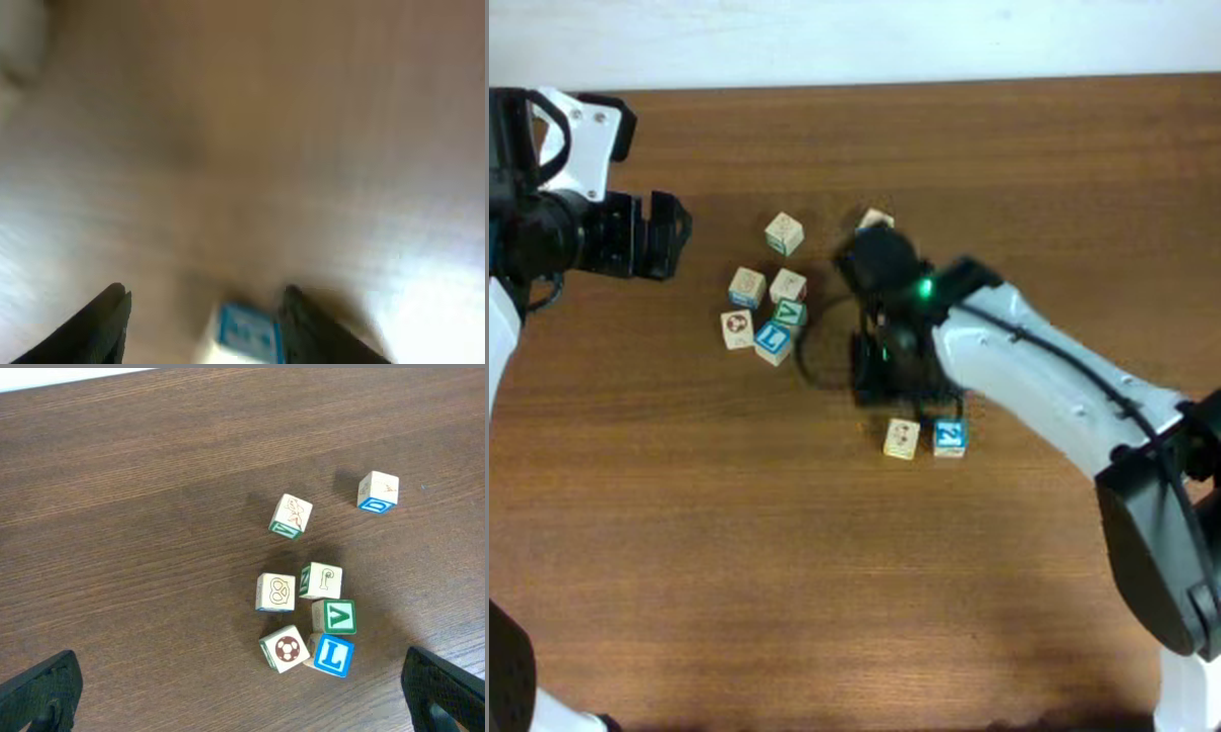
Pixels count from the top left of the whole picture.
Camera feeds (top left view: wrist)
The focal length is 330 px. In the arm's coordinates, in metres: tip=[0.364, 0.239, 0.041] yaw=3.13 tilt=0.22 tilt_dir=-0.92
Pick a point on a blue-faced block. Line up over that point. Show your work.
Blue-faced block: at (248, 332)
Where the gripper would land: (217, 233)
Error right in the picture ≈ 0.014 m
Error up in the picture ≈ -0.041 m
Picture right, in the arm's axes = (cos(yaw), sin(yaw)) = (cos(3.13), sin(3.13)) = (-1.000, 0.012)
Picture up, in the arm's axes = (-sin(yaw), cos(yaw)) = (-0.012, -1.000)
Move = error right × picture right + error up × picture up = 0.014 × (-1.000, 0.012) + (-0.041) × (-0.012, -1.000) = (-0.014, 0.041) m
Goal = tip + move = (0.364, 0.239) + (-0.014, 0.041) = (0.350, 0.280) m
Distance to move = √((-0.014)² + 0.041²) = 0.043 m
Already lined up (within 0.02 m)? 0.043 ≥ 0.02, so no
